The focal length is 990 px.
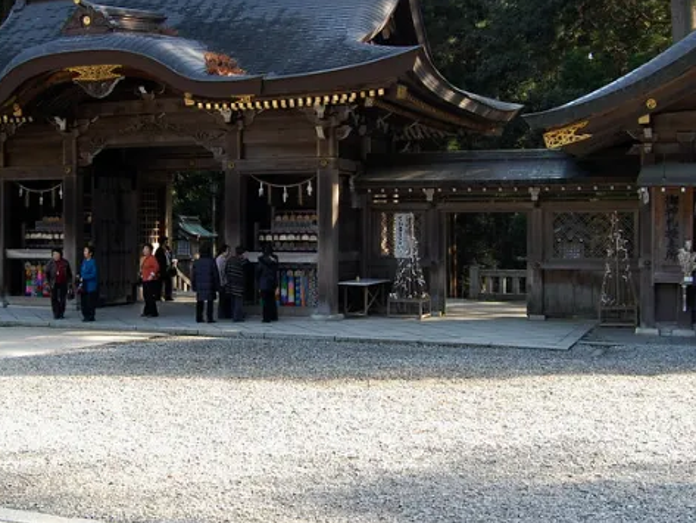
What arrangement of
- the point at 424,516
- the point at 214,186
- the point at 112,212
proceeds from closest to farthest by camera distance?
1. the point at 424,516
2. the point at 112,212
3. the point at 214,186

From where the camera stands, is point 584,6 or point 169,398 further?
point 584,6

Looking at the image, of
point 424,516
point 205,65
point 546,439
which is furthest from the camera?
point 205,65

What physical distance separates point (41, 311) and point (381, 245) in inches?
252

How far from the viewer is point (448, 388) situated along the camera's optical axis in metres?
10.2

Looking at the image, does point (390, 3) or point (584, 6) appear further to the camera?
point (584, 6)

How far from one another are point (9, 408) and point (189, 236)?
19.4m

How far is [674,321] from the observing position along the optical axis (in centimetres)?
1494

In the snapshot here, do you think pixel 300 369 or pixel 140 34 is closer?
pixel 300 369

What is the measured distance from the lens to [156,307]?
18222 millimetres

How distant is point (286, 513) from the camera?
222 inches

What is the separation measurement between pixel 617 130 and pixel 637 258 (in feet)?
8.63

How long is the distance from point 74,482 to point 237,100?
10.1 metres

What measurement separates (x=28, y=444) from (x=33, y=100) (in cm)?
1090

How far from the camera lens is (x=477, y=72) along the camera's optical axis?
26605 mm

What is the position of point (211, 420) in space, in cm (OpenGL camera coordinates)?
(-117, -135, -835)

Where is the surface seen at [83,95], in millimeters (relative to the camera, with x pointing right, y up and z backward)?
(-4793, 3013, -17492)

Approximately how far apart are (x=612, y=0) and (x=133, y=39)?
14.6 metres

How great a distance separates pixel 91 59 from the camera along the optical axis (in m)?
15.4

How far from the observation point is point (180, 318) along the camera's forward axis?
1706 cm

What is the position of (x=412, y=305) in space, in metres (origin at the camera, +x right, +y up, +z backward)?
(1.11, -0.77, -17.41)

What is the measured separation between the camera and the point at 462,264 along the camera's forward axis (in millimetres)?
28472

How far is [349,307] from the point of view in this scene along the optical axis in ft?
57.6
